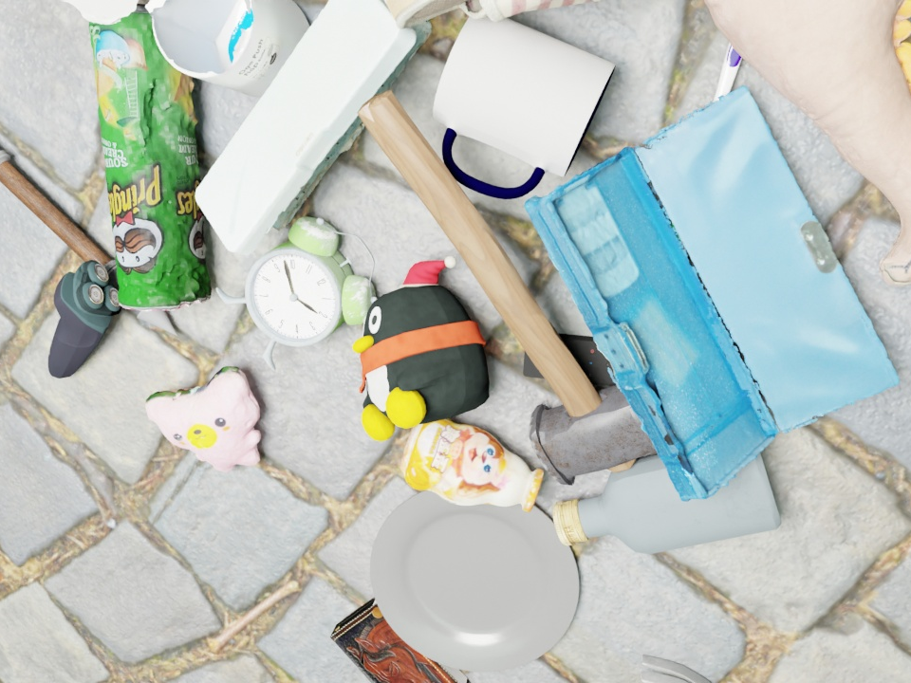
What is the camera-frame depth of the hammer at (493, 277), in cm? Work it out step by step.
Opposite edges: (371, 98), (590, 412)
True size across the line of sight ≈ 26.3 cm
Size in the image = √((590 - 371)² + (412 - 98)²) = 383 px
Focal length ≈ 870 px
Distance = focal length · true size / size in the image = 870 · 26.3 / 383 = 59.7 cm
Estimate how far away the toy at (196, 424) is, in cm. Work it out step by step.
Opposite edges: (145, 411), (260, 411)
True size across the line of sight ≈ 9.8 cm
Size in the image = 260 - 145 = 115 px
Distance = focal length · true size / size in the image = 870 · 9.8 / 115 = 74.1 cm
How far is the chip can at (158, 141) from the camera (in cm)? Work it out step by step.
Opposite edges: (138, 9), (169, 310)
True size across the line of sight ≈ 23.1 cm
Size in the image = √((169 - 138)² + (310 - 9)²) = 303 px
Distance = focal length · true size / size in the image = 870 · 23.1 / 303 = 66.3 cm
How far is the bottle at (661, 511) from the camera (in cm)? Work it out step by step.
Opposite edges: (554, 526), (770, 483)
True size across the line of sight ≈ 16.8 cm
Size in the image = √((770 - 554)² + (526 - 483)²) = 220 px
Distance = focal length · true size / size in the image = 870 · 16.8 / 220 = 66.4 cm
